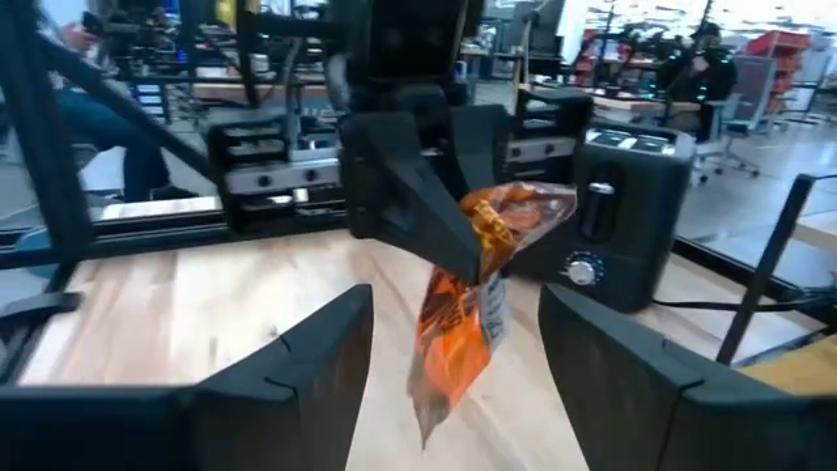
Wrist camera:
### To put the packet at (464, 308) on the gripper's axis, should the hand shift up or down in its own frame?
down

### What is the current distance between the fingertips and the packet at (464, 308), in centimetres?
4.6

